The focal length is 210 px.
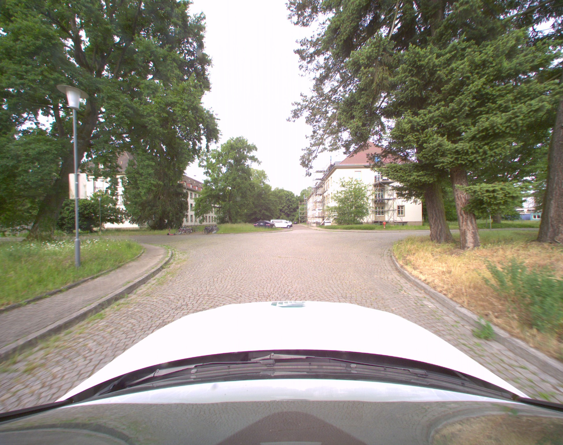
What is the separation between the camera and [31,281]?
4.69 metres

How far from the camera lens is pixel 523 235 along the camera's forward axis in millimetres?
7769

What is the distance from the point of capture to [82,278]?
222 inches

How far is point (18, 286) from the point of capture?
4.37 m

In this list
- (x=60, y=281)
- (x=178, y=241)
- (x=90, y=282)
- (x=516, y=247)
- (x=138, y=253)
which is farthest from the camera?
(x=178, y=241)

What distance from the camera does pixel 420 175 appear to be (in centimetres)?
761

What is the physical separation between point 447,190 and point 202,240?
1256 inches

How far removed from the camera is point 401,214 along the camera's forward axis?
41.6 metres

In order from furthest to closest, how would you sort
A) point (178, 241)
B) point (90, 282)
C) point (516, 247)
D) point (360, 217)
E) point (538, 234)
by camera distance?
point (360, 217), point (178, 241), point (538, 234), point (516, 247), point (90, 282)

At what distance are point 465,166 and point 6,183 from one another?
21.9 meters

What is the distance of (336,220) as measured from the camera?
122 feet

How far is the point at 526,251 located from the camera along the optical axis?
603cm

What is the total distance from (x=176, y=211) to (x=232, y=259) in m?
31.0

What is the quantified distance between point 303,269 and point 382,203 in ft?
131

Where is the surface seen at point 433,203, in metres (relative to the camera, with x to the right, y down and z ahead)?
(6.49, -0.75, 9.22)

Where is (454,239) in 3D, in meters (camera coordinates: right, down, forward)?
(7.10, 0.74, 8.86)

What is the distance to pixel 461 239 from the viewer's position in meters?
7.40

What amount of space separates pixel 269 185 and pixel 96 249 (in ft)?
227

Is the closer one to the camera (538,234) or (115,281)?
(115,281)

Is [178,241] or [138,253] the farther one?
[178,241]

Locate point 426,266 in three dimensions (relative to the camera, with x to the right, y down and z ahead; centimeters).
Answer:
(403, 127, 602)

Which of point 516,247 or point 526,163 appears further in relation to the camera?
point 526,163

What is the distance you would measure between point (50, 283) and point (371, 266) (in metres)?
8.66
